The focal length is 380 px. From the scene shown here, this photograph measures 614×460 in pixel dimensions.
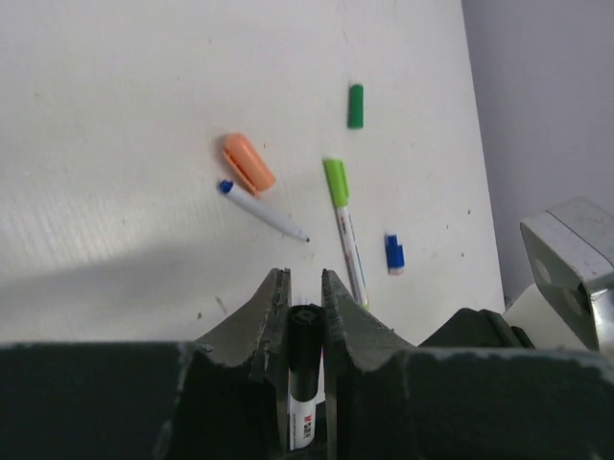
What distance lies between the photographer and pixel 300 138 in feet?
0.991

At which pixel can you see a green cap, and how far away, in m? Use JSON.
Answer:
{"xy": [355, 105], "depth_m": 0.343}

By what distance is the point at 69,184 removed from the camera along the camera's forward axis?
0.618 feet

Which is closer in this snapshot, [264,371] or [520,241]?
[264,371]

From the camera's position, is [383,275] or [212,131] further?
[383,275]

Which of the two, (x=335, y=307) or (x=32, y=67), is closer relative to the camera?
(x=335, y=307)

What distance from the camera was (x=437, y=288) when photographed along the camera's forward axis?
454mm

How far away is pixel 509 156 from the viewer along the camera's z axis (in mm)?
579

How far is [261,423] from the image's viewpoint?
0.202ft

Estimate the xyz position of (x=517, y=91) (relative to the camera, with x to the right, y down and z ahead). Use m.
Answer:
(0.309, -0.210, 0.548)

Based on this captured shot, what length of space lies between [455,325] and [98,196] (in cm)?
18.7

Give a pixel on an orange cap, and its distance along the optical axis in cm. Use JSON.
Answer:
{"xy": [248, 163], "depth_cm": 24.3}

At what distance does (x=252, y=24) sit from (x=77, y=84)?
135 millimetres

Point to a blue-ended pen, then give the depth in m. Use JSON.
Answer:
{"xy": [261, 211], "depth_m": 0.264}

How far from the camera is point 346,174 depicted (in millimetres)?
341

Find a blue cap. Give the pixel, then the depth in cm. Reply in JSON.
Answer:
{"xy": [393, 253], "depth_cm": 37.5}

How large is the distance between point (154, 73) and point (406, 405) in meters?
0.239

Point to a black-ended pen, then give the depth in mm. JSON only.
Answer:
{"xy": [305, 335], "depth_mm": 117}

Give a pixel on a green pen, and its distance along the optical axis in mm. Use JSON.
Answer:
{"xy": [343, 228], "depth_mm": 327}

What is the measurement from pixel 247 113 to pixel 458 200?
34.1cm

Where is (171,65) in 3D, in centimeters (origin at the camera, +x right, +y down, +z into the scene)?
(-8.3, -10.3, 22.7)

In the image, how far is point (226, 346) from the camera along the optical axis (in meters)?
0.076

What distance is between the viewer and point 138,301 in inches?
8.30
